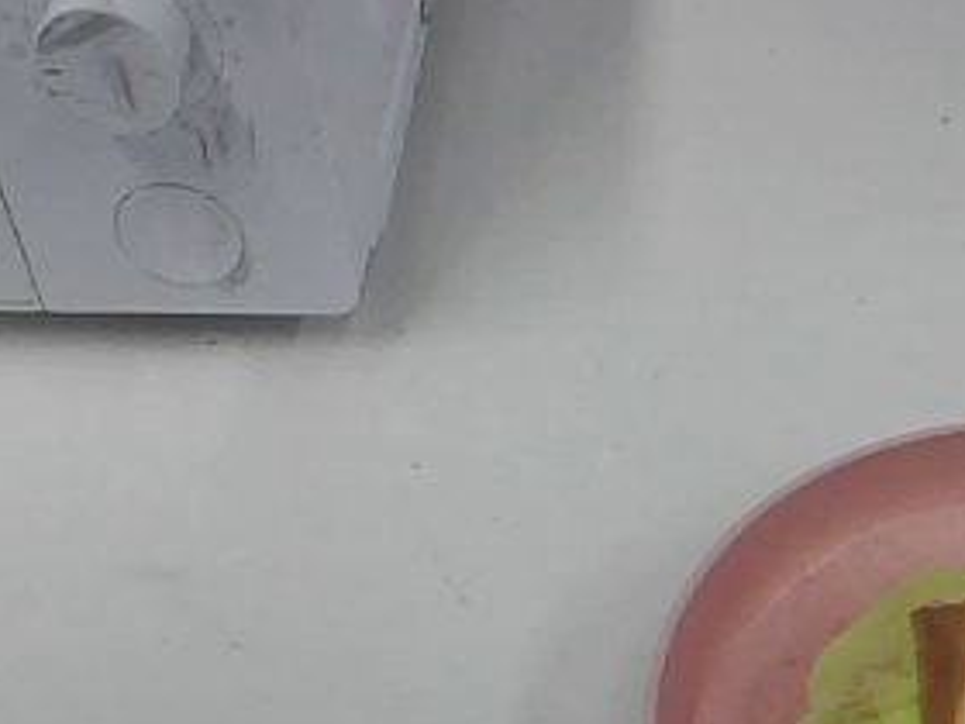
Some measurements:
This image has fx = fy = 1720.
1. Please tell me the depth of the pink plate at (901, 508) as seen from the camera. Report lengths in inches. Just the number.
18.2
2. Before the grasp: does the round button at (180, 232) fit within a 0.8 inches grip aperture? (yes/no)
No.
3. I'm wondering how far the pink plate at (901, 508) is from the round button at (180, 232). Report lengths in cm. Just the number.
21.8
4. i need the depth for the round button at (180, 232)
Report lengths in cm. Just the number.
48.9
